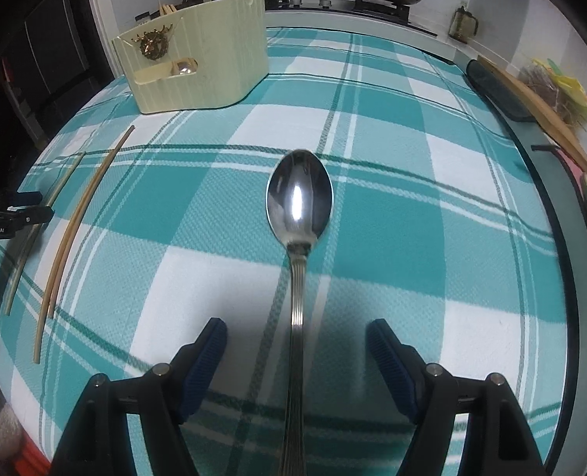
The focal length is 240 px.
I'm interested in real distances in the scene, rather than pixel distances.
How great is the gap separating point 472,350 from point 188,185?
22.5 cm

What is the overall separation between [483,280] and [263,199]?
0.163 meters

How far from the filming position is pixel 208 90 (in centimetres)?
20.3

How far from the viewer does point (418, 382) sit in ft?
0.205

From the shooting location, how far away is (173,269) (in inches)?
5.22

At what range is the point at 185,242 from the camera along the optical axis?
142mm

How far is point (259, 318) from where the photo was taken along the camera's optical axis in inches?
4.67

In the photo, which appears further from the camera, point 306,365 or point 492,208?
point 492,208

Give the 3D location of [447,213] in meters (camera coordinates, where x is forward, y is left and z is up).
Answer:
(0.150, -0.114, 0.020)

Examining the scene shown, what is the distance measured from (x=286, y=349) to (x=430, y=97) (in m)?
0.346

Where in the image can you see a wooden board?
[540,104]

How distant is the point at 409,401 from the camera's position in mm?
58

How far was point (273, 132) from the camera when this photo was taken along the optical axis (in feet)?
0.638

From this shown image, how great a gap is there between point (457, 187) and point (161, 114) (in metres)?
0.324

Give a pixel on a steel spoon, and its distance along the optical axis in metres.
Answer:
[297,229], 0.129 metres

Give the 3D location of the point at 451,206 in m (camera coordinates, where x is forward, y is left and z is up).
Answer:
(0.153, -0.120, 0.026)

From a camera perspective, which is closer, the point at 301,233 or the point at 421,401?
the point at 421,401

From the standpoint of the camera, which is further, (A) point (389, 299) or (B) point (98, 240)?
(B) point (98, 240)

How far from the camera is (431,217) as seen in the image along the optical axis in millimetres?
148
